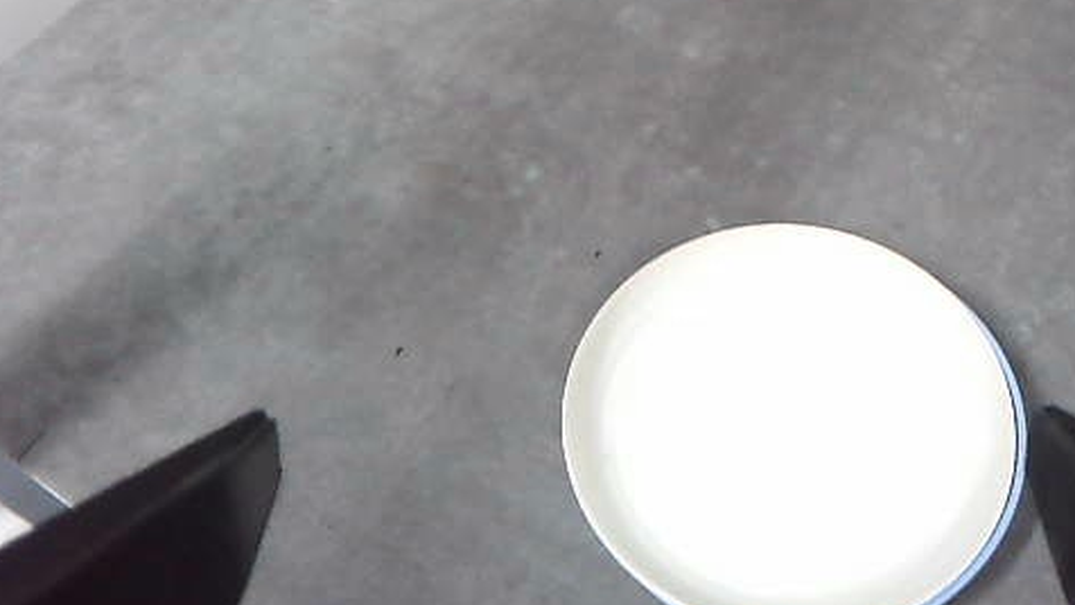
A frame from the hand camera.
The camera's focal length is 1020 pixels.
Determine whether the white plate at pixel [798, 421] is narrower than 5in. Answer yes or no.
No.
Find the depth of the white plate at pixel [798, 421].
0.49m or so.
